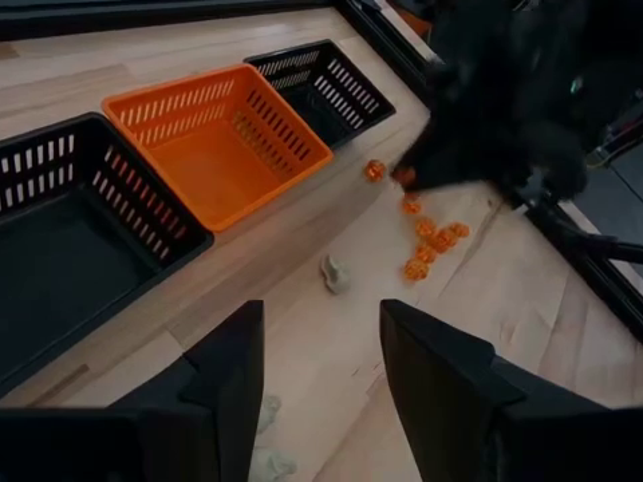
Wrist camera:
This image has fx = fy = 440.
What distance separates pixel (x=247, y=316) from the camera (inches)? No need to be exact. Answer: 4
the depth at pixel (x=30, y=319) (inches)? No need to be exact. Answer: 9
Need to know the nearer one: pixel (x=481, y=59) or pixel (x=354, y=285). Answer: pixel (x=481, y=59)
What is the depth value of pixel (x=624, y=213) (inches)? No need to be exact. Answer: 134
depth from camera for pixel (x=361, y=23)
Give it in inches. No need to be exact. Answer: 27
